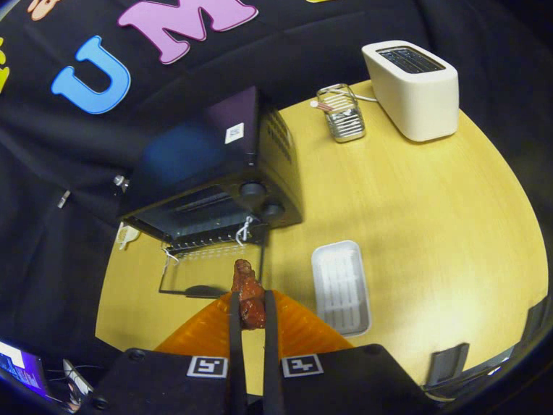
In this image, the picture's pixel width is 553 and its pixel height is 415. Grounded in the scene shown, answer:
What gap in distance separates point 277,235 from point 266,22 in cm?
66.0

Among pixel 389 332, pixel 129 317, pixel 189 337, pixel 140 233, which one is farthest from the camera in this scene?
pixel 140 233

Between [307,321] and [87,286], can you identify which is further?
[87,286]

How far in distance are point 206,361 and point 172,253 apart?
20.19 inches

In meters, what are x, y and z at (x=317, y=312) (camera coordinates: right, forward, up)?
(0.064, 0.317, -0.178)

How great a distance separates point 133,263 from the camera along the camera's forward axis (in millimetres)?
633

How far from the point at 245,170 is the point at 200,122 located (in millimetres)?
224

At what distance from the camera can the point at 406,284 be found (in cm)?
29.4

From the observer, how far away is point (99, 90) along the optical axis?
56.8 cm

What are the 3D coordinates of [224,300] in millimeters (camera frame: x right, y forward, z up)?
(-29, 125, -62)

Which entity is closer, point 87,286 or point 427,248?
point 427,248

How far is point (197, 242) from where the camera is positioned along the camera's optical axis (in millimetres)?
489

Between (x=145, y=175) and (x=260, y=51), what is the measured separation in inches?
20.87

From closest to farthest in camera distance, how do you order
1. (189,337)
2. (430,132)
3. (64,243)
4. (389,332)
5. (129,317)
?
1. (189,337)
2. (389,332)
3. (430,132)
4. (129,317)
5. (64,243)

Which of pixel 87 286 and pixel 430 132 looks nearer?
pixel 430 132

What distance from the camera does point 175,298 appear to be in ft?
1.556

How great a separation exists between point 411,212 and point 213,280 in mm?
397

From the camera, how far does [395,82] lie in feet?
0.987

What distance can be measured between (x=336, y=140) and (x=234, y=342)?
0.494m

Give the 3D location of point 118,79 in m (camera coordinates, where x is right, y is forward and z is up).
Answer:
(-0.524, 0.556, 0.502)

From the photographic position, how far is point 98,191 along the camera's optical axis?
2.977 ft

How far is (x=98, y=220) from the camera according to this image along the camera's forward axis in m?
1.001

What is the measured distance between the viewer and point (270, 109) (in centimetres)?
43.1
